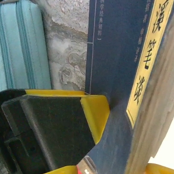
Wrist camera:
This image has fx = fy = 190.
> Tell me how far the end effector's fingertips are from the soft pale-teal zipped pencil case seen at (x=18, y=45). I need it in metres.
roughly 0.198 m
